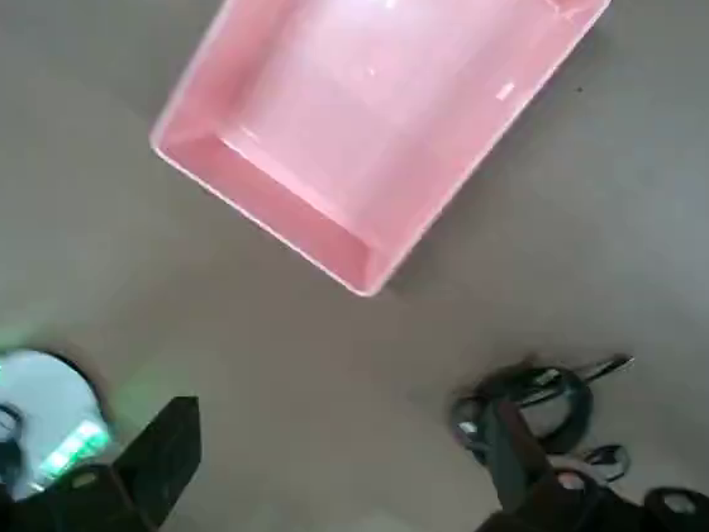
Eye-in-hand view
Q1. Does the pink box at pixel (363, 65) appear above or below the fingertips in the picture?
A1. The pink box at pixel (363, 65) appears above the fingertips in the picture.

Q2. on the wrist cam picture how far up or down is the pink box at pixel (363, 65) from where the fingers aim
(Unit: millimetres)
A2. Aligning the fingers with the pink box, as seen in the wrist camera, takes a vertical move of 186 millimetres up.

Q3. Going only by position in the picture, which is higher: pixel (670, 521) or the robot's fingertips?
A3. In the picture, the robot's fingertips appear higher than pixel (670, 521).

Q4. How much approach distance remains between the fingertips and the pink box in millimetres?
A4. Counting only the direction the gripper points, the pink box is ahead of the jaw tips by 352 millimetres.

